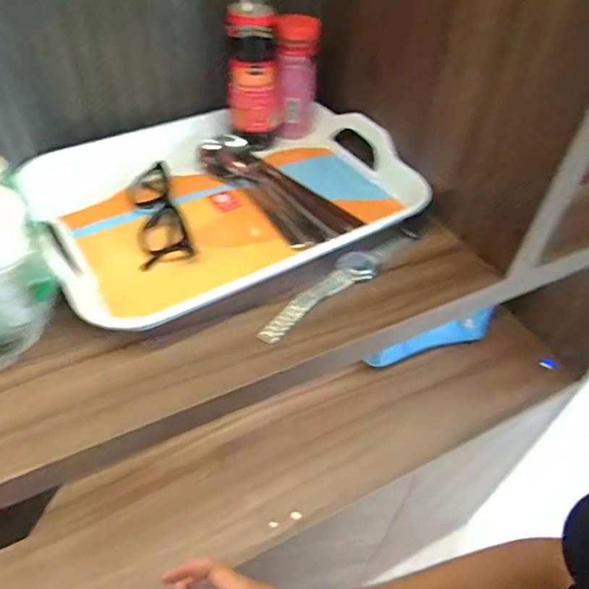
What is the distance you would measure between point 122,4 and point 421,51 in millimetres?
326

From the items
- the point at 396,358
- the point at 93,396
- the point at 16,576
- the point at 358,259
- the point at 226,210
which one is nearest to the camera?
the point at 93,396

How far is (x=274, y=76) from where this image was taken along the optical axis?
55.9cm

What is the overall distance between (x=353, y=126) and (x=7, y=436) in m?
0.468

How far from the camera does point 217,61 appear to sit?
55.9 cm

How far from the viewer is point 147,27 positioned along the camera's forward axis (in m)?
0.524

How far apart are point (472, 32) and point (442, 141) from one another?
0.187 m

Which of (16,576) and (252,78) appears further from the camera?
(16,576)

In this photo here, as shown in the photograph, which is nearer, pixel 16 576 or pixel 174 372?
pixel 174 372

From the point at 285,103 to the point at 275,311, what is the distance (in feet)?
0.933

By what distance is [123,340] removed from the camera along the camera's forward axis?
399 millimetres

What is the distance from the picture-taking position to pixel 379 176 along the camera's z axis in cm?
57.8

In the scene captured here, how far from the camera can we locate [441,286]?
47.5cm

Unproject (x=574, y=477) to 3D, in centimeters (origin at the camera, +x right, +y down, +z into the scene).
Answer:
(99.2, 64.8, 177.8)

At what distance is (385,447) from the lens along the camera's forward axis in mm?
861

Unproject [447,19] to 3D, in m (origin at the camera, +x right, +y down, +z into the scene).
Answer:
(0.156, -0.280, 0.511)

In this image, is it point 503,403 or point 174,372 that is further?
point 503,403

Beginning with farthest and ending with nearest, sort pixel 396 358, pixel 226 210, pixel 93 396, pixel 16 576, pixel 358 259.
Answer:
1. pixel 396 358
2. pixel 16 576
3. pixel 226 210
4. pixel 358 259
5. pixel 93 396

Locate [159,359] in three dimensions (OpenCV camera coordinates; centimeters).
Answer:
(-10.6, 5.1, 39.4)

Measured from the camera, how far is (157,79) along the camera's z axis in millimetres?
562

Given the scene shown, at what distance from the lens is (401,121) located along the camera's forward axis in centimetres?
69.3

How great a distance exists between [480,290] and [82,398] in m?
0.353

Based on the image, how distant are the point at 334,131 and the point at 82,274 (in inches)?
13.55
